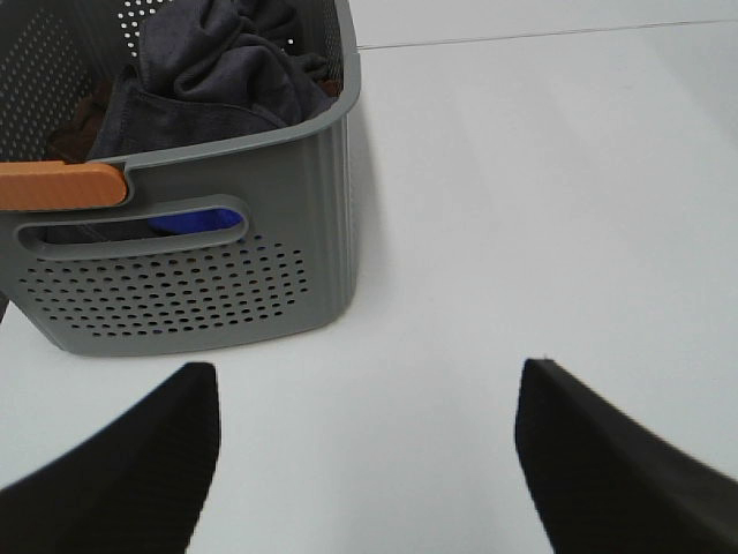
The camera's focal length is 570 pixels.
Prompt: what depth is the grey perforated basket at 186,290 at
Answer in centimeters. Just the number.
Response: 36

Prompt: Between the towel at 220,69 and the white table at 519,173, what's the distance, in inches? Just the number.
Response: 11

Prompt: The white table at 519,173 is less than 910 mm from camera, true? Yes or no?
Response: yes

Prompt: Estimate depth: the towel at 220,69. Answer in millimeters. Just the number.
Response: 479

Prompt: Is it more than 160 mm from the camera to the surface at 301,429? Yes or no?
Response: yes

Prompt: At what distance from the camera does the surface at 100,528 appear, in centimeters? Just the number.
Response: 7

